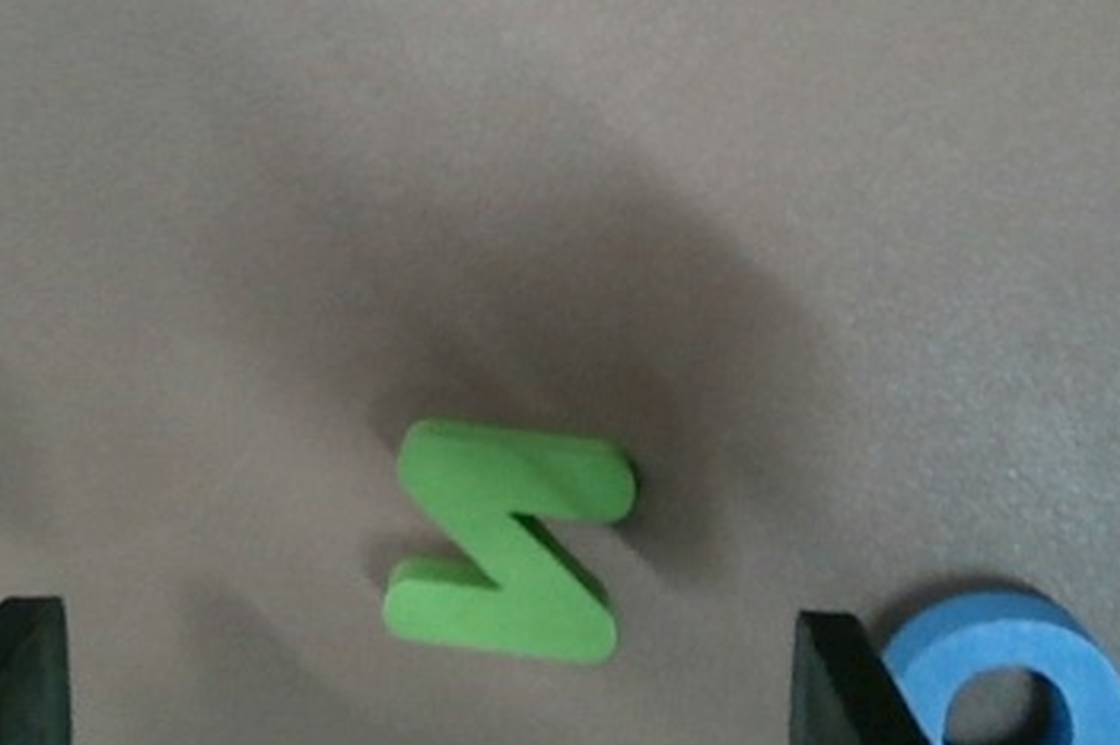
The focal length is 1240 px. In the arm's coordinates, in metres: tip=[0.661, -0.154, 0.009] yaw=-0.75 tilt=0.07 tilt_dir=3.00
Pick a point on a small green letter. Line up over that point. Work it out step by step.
Small green letter: pixel (523, 600)
Where the gripper would land: (437, 646)
Gap right in the image ~ 0.012 m
Gap up in the image ~ 0.007 m
Image right, in the arm's axes = (cos(yaw), sin(yaw)) = (cos(-0.75), sin(-0.75)) = (0.732, -0.682)
Image up, in the arm's axes = (-sin(yaw), cos(yaw)) = (0.682, 0.732)
Move = gap right * image right + gap up * image up = 0.012 * (0.732, -0.682) + 0.007 * (0.682, 0.732) = (0.014, -0.003) m
Goal = tip + move = (0.661, -0.154) + (0.014, -0.003) = (0.675, -0.157) m
Length of the move = sqrt(0.014**2 + (-0.003)**2) = 0.014 m
Already lined up (within 0.02 m)? 0.014 < 0.02, so yes
